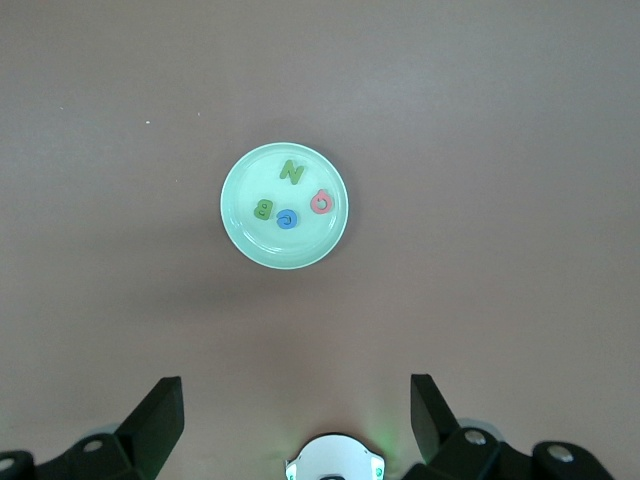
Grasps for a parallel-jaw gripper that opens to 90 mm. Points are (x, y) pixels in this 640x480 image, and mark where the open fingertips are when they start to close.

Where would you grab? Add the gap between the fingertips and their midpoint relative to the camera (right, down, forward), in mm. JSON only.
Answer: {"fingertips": [[218, 192], [245, 194]], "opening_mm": 43, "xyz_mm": [-143, -76, 614]}

